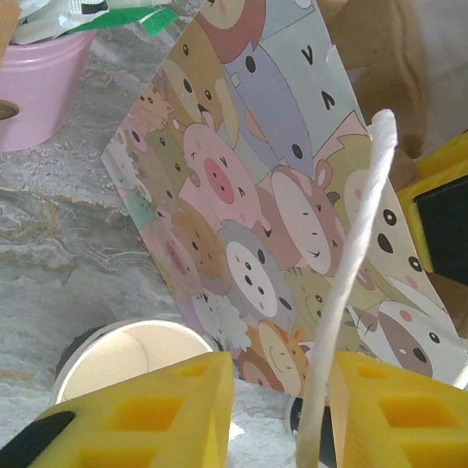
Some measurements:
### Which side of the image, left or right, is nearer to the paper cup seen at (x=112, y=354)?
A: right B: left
B

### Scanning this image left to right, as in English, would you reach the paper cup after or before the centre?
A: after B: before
B

